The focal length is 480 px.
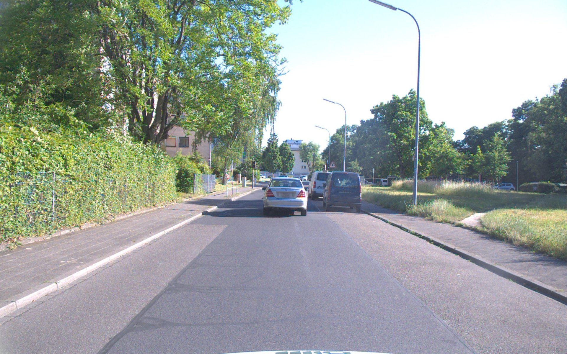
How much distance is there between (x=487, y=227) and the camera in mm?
13748

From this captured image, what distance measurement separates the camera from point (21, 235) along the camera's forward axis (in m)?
9.34

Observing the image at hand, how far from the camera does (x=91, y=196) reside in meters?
12.8

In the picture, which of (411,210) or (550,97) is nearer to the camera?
(411,210)

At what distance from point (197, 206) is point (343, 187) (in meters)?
6.59

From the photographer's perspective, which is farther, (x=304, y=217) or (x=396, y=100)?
(x=396, y=100)

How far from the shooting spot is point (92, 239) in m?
10.4

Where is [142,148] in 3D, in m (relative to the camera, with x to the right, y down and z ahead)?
(-5.41, -0.92, 17.71)

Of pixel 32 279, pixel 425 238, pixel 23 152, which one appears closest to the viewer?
pixel 32 279

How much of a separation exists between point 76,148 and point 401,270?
8283 mm

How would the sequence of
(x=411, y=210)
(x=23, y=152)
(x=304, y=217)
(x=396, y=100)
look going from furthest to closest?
1. (x=396, y=100)
2. (x=411, y=210)
3. (x=304, y=217)
4. (x=23, y=152)

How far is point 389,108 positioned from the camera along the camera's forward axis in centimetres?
6584

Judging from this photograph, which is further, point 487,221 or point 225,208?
point 225,208

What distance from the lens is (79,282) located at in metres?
6.84

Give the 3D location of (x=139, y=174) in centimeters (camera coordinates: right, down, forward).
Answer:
(-530, 0, 1697)

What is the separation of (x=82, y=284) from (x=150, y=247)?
3.36 meters

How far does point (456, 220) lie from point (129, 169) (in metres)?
11.2

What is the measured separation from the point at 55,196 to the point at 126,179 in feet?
15.8

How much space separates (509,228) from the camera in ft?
41.0

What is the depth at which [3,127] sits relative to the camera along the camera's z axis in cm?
882

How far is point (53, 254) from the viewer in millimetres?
8476

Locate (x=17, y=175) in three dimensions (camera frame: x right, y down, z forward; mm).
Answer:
(-5253, 35, 9269)

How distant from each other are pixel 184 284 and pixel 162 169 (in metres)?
13.7
